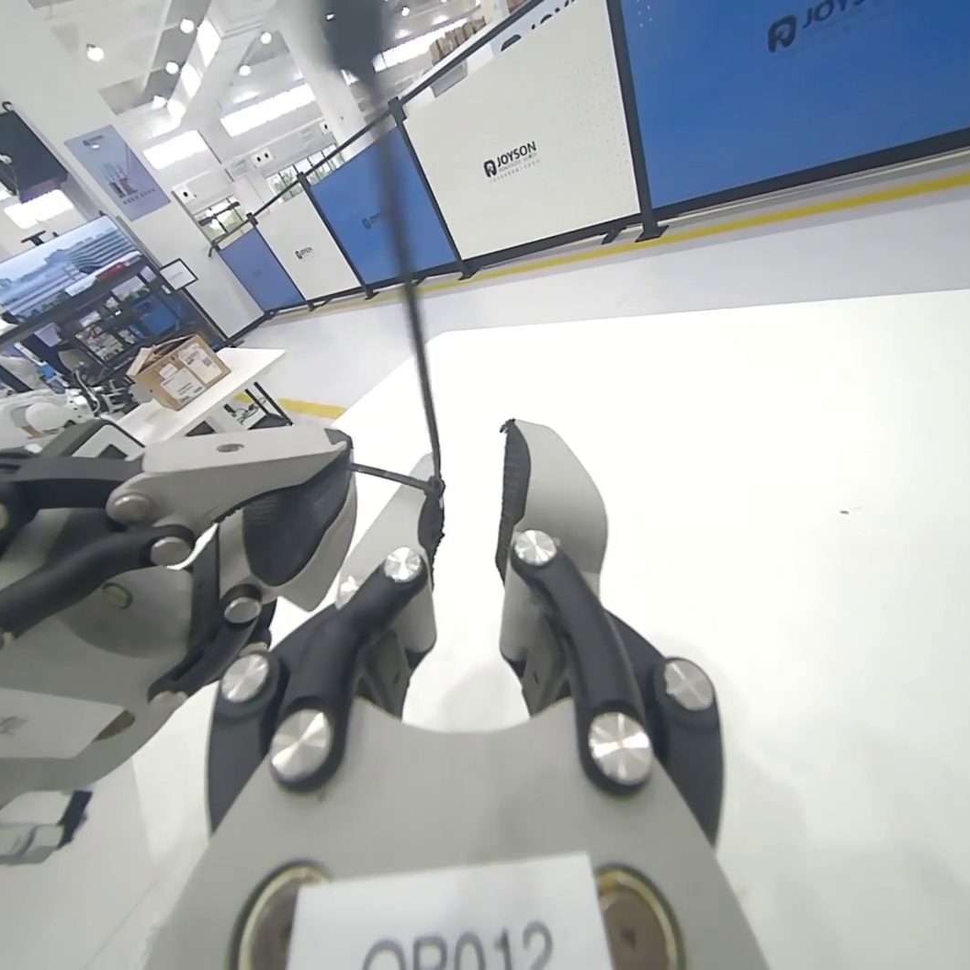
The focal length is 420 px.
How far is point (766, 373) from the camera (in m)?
0.318
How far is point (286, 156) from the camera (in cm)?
456.0
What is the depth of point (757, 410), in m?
0.297
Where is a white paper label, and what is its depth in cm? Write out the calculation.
Pixel: (531, 914)
Edge pixels: (296, 912), (599, 912)
Span in the image = 599 − 296 = 303 px
True span ≈ 3.3 cm
Distance = focal length × true span / span in the image = 420 × 3.3 / 303 = 4.6 cm
